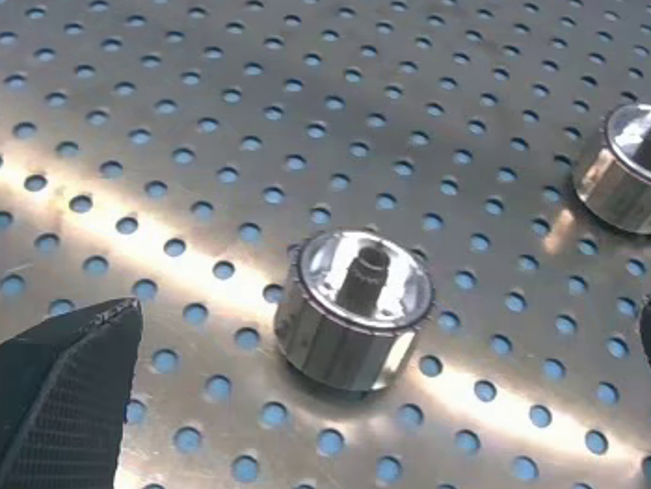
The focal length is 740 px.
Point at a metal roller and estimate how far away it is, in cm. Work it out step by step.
Pixel: (356, 305)
Opposite edges: (318, 380), (382, 239)
Apparent span = sqrt((382 - 318)^2 + (380 - 239)^2) = 155 px
Real span: about 3.9 cm
Distance from the camera = focal length * real span / apparent span = 740 * 3.9 / 155 = 18.6 cm
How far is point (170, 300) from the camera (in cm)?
20.6
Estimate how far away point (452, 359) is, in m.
0.208
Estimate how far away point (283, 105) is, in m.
0.261
